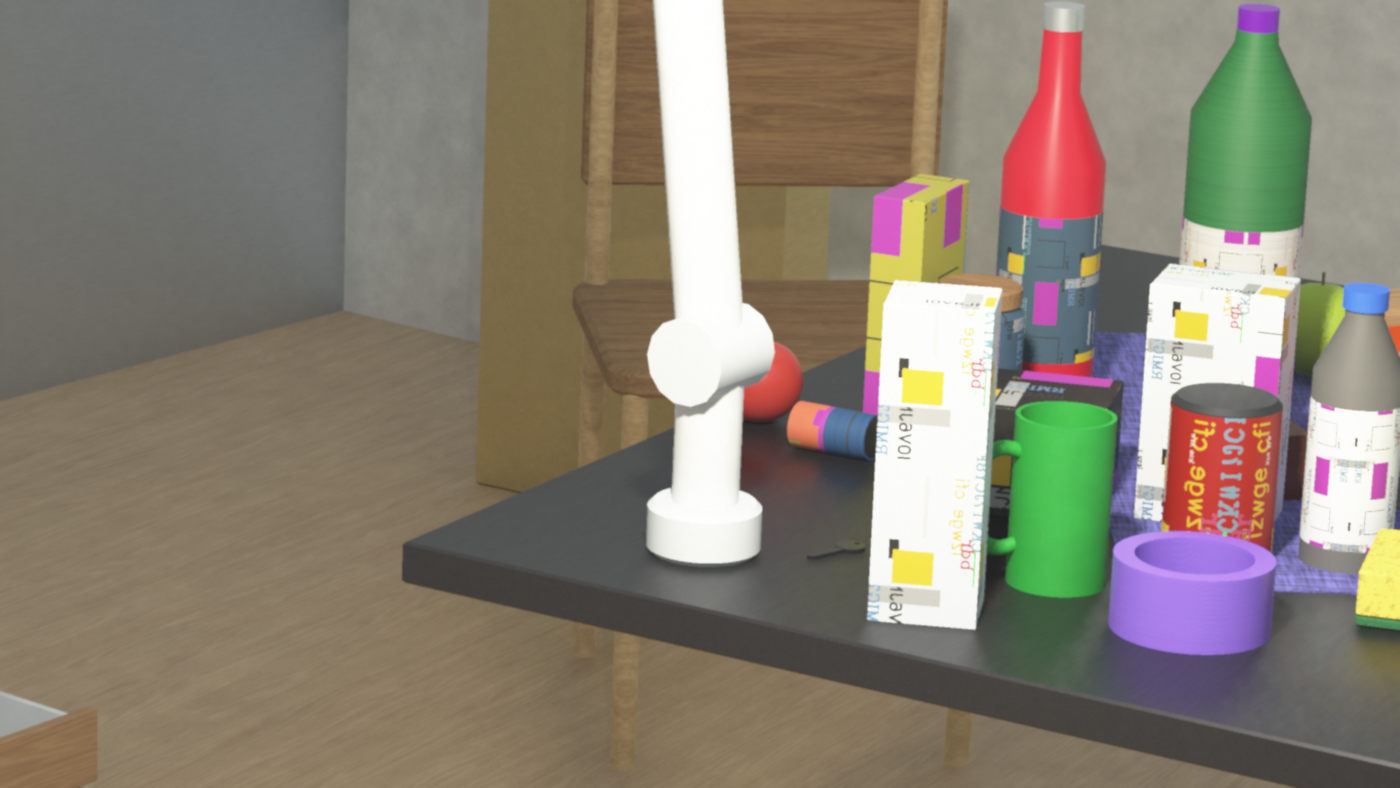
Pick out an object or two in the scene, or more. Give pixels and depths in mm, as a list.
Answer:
- battery [833, 430]: 3038 mm
- can [1222, 461]: 2803 mm

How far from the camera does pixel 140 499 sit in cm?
567.2

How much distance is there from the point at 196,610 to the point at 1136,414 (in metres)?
2.275

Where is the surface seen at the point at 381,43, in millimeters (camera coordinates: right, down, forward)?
(-483, -532, 6511)

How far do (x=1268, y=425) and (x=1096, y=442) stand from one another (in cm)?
13.7

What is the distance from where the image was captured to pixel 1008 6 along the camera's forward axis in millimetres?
5813

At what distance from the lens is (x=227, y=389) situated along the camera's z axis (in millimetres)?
6203

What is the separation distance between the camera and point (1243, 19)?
3.083m

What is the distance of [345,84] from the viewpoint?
6.565m

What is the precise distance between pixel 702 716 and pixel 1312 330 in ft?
5.884

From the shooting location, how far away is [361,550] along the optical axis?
18.039 feet

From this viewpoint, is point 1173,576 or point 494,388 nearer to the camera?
point 1173,576

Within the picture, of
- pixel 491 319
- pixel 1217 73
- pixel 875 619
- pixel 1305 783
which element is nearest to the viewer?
pixel 1305 783

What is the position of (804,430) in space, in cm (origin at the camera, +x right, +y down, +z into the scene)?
(7.4, 2.6, 304.8)

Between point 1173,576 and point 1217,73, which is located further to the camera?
point 1217,73

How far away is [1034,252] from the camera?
10.296ft

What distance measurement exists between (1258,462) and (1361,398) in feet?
0.258

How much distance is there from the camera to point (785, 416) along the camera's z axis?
10.323 feet
